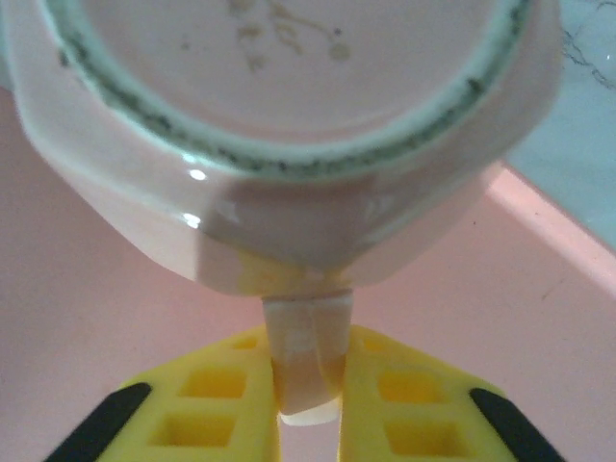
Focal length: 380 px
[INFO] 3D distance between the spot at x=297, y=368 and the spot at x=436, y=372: 26 millimeters
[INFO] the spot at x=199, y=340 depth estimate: 141 millimeters
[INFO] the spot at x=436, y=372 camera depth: 69 millimeters
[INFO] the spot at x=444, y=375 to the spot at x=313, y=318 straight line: 26 millimeters
